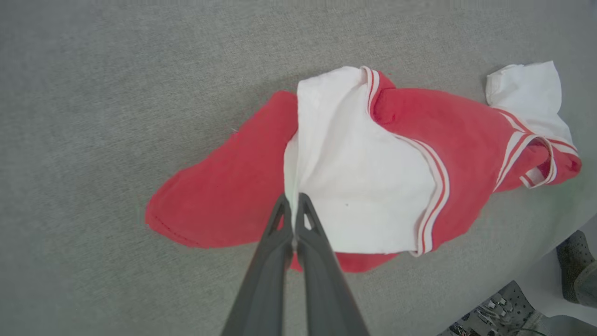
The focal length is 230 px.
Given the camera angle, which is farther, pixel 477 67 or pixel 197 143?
pixel 477 67

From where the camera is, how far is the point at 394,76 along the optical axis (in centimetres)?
22.0

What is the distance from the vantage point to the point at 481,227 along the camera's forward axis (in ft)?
0.82

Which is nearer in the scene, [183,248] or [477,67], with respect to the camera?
[183,248]

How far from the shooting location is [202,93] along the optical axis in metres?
0.18

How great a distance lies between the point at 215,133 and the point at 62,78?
126mm

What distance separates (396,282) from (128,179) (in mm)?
258

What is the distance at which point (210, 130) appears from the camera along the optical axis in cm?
18.4

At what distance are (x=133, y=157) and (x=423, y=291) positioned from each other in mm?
301

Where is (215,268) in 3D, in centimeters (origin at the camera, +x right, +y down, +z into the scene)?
(-6.7, 8.8, 18.3)

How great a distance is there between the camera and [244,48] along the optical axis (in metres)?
0.20

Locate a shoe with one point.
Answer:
(575, 266)

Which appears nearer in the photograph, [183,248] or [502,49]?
[183,248]

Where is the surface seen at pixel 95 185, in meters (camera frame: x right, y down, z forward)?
(-0.153, 0.019, 0.167)

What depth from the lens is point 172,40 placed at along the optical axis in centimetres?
18.5

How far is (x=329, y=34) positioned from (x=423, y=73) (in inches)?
4.08

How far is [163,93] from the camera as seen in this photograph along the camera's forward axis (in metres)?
0.18

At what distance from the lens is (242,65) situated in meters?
0.19
